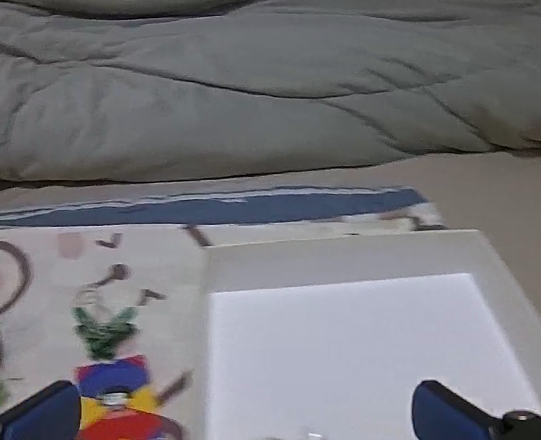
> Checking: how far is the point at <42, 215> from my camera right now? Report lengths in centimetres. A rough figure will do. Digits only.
58
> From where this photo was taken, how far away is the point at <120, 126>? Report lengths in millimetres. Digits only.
675
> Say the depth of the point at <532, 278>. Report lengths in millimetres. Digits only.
509
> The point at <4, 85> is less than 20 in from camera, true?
No
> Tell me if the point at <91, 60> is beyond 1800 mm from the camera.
No
